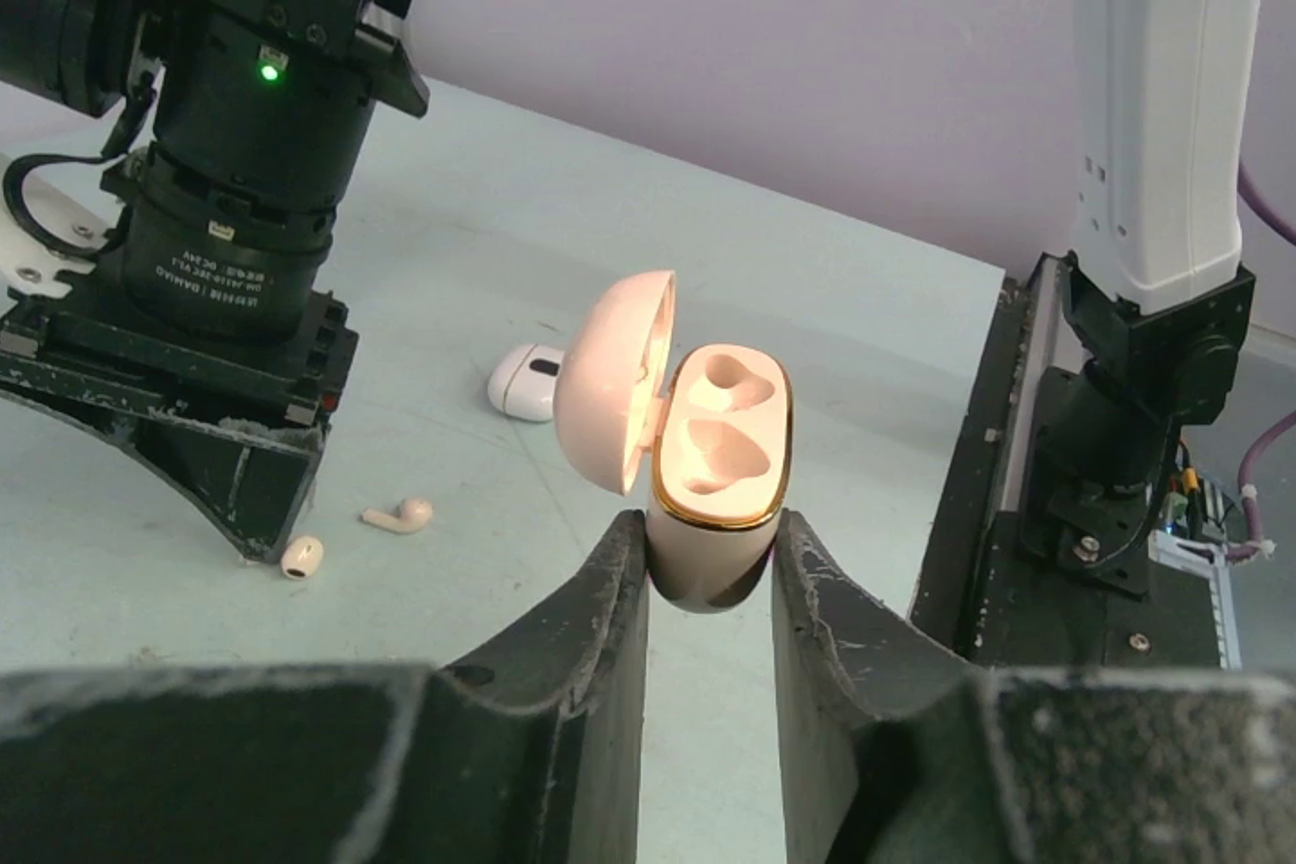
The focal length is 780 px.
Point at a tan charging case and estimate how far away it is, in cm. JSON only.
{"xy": [711, 427], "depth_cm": 13.0}
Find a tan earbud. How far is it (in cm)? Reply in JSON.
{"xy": [414, 512], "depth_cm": 35.6}
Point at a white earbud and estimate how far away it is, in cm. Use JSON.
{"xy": [303, 553], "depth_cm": 33.0}
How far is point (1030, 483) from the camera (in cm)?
44.5
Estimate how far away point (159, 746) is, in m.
0.03
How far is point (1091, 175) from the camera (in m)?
0.35
